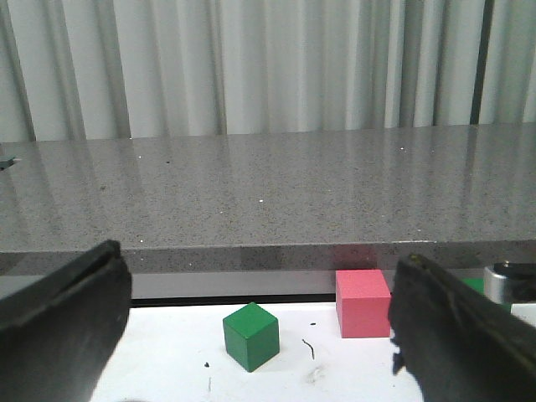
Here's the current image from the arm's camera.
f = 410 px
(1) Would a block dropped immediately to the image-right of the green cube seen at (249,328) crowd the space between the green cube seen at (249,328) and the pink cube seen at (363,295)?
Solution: yes
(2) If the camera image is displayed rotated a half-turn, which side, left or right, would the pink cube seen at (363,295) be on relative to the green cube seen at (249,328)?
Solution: left
